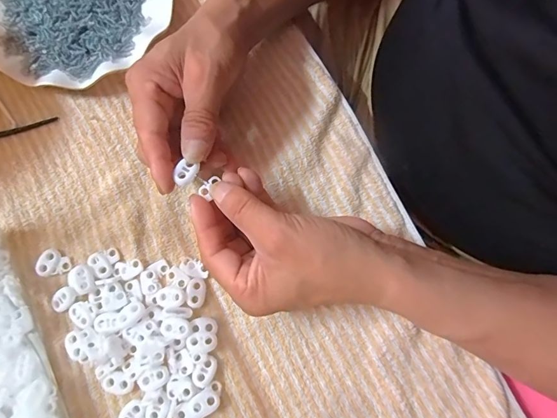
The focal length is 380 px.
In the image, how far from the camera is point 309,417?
0.279 meters

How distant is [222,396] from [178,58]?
0.796ft

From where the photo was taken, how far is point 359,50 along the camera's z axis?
40.9 centimetres

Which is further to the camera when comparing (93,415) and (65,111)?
(65,111)

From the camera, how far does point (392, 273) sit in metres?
0.227

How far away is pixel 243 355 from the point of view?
11.26 inches

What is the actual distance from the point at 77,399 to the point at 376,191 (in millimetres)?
281

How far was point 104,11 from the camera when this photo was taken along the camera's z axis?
335 millimetres

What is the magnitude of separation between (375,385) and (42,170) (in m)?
0.319

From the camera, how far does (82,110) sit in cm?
32.5

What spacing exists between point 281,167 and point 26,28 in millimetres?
265

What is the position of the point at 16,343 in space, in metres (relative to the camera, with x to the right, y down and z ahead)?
(-0.190, 0.098, 0.264)

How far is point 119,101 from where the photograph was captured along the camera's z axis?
32.7cm

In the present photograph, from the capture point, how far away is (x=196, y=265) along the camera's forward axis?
11.61 inches

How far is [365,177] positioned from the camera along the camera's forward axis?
12.78 inches

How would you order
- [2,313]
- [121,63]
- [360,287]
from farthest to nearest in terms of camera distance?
1. [121,63]
2. [2,313]
3. [360,287]

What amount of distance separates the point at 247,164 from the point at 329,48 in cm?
18.1

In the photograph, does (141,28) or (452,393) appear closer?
(452,393)

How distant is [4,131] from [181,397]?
0.270 metres

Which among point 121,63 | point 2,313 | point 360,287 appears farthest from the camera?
point 121,63

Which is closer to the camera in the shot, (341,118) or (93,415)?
(93,415)

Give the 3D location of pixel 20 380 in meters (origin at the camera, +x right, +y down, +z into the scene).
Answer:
(-0.185, 0.122, 0.261)

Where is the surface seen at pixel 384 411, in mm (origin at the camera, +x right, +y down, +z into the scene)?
(75, 145, 281)
